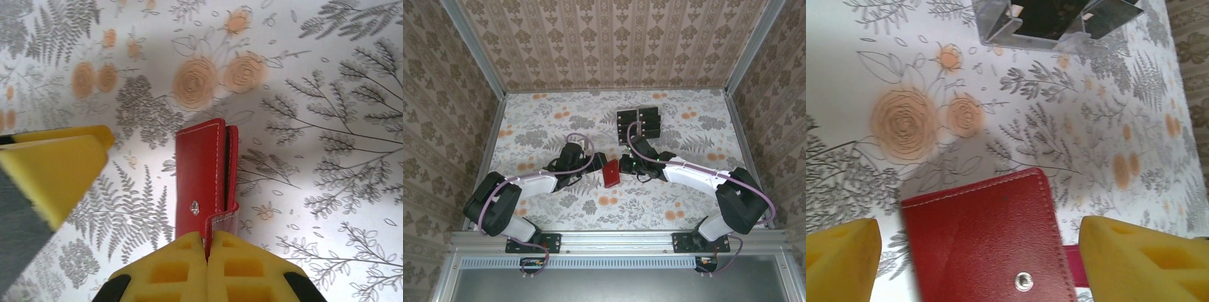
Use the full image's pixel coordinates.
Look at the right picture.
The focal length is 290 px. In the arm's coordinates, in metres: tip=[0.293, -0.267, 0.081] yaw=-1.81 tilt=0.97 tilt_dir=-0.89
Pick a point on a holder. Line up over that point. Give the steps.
Holder: pixel (979, 231)
Going straight down, the gripper lands at: (890, 222)
Error right in the image ≈ 0.034 m
Error up in the image ≈ -0.006 m
Image right, in the arm's axes = (cos(yaw), sin(yaw)) = (cos(-1.81), sin(-1.81)) = (-0.237, -0.972)
Image up, in the arm's axes = (-sin(yaw), cos(yaw)) = (0.972, -0.237)
Move = error right × image right + error up × image up = 0.034 × (-0.237, -0.972) + (-0.006) × (0.972, -0.237) = (-0.014, -0.032) m
Target = tip + move = (0.293, -0.267) + (-0.014, -0.032) = (0.279, -0.299) m
Distance to move = √((-0.014)² + (-0.032)²) = 0.035 m
Lined up before the move (within 0.02 m)? 0.035 ≥ 0.02, so no
